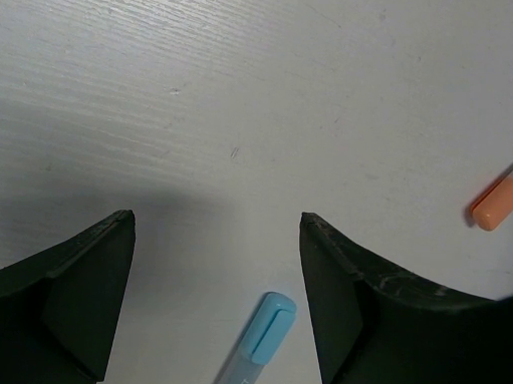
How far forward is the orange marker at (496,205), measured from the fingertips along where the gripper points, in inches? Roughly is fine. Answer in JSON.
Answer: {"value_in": 4}
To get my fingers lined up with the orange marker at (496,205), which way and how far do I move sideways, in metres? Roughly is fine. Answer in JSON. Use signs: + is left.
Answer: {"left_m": -0.21}
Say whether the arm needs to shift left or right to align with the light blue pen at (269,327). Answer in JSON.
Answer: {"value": "right"}
